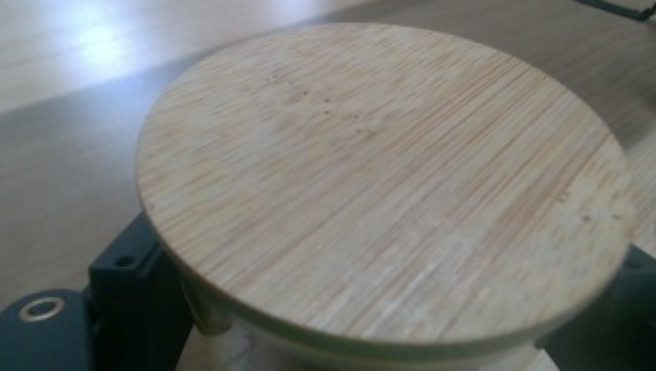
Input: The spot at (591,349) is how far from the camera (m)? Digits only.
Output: 0.071
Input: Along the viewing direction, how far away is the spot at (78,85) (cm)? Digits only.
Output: 26.1
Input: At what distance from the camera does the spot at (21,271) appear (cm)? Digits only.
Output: 16.5
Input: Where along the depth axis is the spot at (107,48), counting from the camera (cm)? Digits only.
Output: 29.4
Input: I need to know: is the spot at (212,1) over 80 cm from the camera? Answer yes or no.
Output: No
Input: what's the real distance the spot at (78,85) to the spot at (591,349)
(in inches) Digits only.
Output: 11.1
